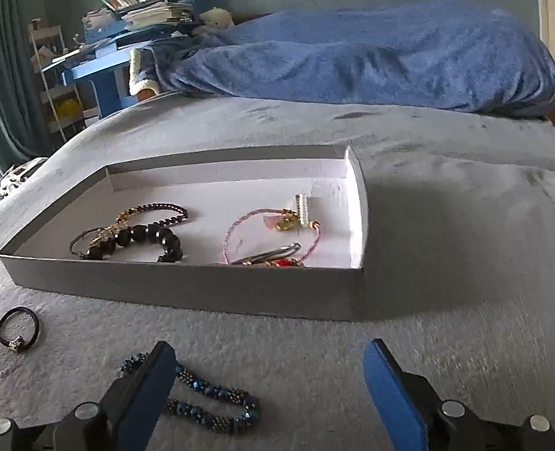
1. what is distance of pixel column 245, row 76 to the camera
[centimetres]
About 93.1 centimetres.
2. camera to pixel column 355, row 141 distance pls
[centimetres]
About 45.4 centimetres.
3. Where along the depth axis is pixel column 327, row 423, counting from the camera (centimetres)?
About 11.6 centimetres.
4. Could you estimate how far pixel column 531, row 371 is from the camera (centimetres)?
About 11.7 centimetres.
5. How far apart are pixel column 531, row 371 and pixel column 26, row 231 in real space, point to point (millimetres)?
About 401 millimetres.
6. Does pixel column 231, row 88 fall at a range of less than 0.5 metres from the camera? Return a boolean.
False
